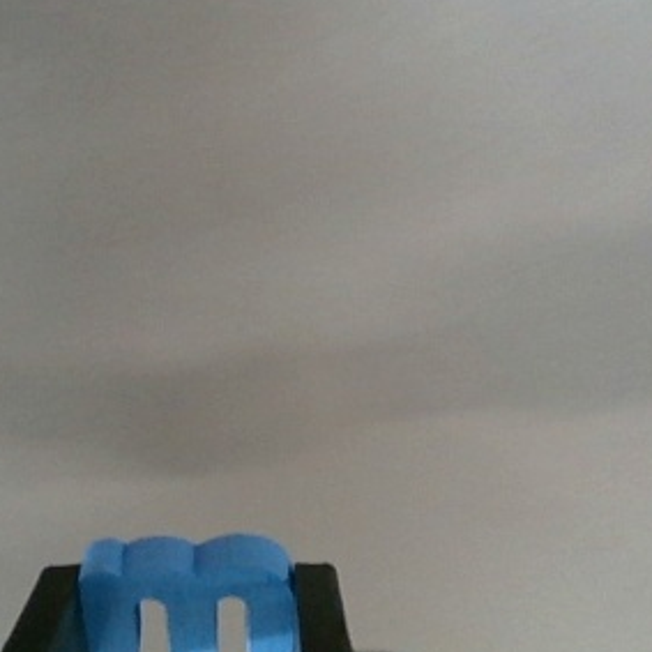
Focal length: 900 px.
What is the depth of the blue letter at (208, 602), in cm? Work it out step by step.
Physical size: about 3.5 cm
Opposite edges: (82, 606), (294, 600)
Apparent size = sqrt((294 - 82)^2 + (606 - 600)^2) = 212 px
Distance = focal length * physical size / apparent size = 900 * 3.5 / 212 = 14.9 cm
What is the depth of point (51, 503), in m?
0.242
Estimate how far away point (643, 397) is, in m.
0.221
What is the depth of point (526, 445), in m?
0.228
